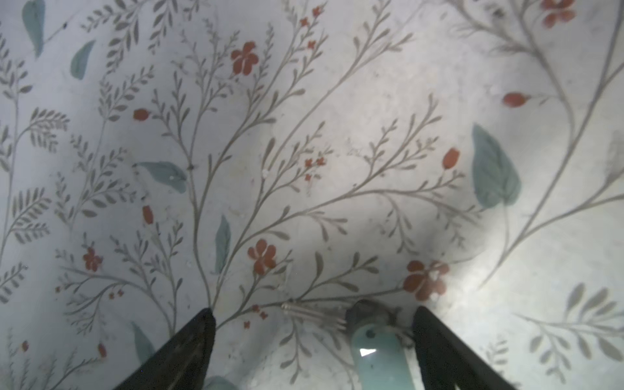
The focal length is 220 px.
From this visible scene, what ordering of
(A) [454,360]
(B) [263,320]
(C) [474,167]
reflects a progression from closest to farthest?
1. (A) [454,360]
2. (C) [474,167]
3. (B) [263,320]

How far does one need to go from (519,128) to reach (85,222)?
22.2 centimetres

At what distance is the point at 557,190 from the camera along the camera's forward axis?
86mm

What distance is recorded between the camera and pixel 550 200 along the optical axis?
0.283ft

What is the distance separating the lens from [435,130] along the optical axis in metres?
0.09

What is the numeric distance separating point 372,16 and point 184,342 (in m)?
0.14

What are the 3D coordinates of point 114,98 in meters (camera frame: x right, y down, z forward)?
(-0.108, -0.049, 0.120)

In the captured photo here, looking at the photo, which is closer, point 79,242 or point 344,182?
point 344,182

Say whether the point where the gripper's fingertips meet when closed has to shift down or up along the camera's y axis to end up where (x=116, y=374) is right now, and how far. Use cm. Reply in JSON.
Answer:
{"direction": "down", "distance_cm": 4.8}

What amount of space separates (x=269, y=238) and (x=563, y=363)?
0.13 meters

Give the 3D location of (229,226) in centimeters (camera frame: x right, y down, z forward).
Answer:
(-4.2, 1.5, 11.1)

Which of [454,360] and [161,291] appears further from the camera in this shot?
[161,291]

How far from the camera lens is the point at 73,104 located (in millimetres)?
124

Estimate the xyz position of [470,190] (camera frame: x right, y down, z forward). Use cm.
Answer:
(6.6, -0.2, 9.1)

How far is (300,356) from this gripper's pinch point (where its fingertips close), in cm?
2.8

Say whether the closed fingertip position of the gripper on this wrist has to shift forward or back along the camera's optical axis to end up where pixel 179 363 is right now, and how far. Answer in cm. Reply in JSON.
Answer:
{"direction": "back", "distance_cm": 2.4}

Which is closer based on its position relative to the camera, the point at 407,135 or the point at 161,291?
the point at 407,135

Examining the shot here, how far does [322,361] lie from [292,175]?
0.280ft

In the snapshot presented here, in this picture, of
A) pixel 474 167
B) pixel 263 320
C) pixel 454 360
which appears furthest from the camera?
pixel 263 320

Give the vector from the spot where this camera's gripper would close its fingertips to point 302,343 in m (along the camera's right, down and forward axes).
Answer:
(-0.004, 0.017, 0.014)

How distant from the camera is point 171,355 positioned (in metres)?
0.07

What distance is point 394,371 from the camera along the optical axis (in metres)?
0.10

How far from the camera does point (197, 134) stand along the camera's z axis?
4.40 inches

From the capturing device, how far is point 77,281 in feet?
0.43

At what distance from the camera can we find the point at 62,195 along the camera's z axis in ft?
0.42

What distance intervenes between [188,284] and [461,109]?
152 millimetres

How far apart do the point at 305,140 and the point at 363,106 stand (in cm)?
2.9
